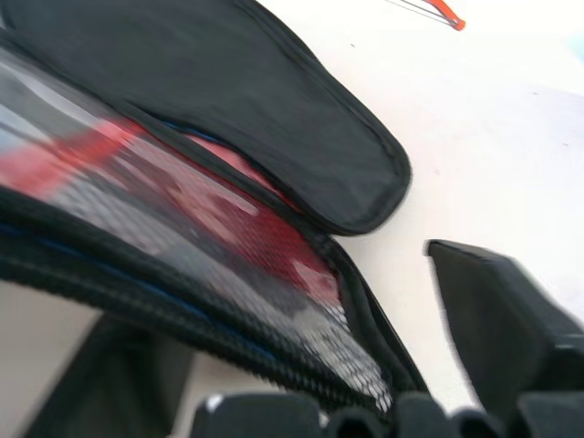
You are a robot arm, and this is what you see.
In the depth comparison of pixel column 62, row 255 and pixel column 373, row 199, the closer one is pixel column 62, row 255.
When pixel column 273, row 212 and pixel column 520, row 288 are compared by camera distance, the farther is pixel column 273, row 212.
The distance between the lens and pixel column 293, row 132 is 9 in.
